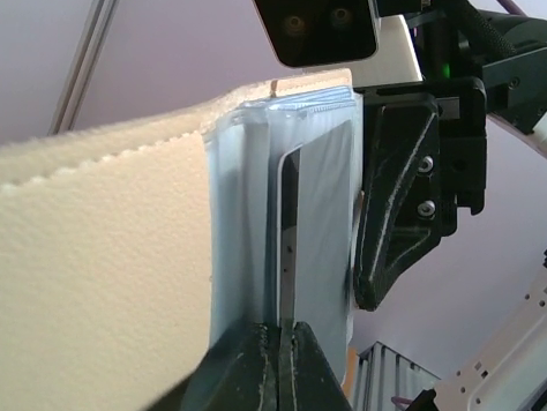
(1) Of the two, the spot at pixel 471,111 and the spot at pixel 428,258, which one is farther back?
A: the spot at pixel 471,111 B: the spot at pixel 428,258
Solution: B
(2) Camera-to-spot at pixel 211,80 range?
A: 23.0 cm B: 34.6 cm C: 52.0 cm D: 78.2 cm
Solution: D
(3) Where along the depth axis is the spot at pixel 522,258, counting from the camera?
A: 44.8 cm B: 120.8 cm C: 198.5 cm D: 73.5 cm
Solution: D
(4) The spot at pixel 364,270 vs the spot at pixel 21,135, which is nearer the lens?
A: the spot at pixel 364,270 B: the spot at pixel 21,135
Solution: A
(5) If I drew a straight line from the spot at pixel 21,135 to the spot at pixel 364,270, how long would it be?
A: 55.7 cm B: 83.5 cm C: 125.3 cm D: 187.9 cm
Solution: B
